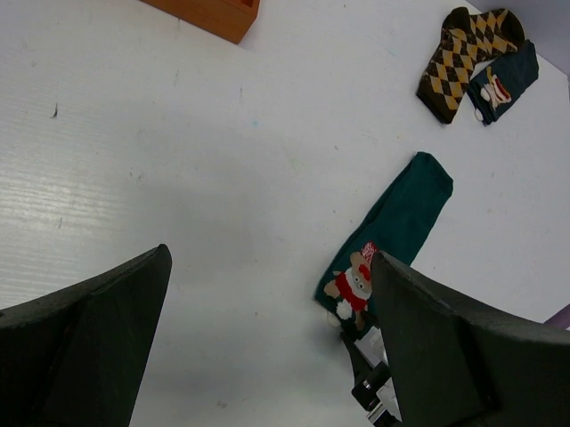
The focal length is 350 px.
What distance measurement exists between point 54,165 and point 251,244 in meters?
0.18

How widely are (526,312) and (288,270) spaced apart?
1.488 feet

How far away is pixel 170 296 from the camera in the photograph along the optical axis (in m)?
0.30

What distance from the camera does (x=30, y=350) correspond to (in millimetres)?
69

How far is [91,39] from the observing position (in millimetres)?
294

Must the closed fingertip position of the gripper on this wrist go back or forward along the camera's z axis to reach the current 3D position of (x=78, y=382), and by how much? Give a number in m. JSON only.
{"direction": "back", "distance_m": 0.065}

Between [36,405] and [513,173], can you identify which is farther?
[513,173]

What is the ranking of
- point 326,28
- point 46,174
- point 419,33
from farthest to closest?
point 419,33 > point 326,28 > point 46,174

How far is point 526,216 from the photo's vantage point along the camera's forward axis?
59.6 centimetres

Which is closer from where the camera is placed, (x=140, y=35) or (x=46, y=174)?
(x=46, y=174)

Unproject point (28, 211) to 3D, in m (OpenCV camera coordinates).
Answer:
(-0.191, -0.003, 0.259)

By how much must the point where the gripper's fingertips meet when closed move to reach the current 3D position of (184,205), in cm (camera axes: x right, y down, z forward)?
(-8.4, -2.7, 16.6)

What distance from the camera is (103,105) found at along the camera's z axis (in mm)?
293

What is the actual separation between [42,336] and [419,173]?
456 millimetres

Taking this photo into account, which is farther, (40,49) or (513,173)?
(513,173)

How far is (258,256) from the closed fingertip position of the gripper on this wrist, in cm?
19.7

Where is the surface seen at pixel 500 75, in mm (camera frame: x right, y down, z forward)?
(369, -239, 585)

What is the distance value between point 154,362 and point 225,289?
0.276ft

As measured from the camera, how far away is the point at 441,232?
0.48m

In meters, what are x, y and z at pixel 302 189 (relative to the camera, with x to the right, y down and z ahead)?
(0.020, -0.029, 0.379)

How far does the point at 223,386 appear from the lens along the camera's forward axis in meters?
0.31

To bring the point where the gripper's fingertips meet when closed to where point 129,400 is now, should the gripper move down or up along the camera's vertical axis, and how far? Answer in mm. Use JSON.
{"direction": "down", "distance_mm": 43}

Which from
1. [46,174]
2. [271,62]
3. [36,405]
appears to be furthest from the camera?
[271,62]

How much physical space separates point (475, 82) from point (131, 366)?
0.62m

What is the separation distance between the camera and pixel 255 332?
0.33 m

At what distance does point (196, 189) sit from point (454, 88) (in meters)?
0.43

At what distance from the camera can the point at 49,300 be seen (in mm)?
88
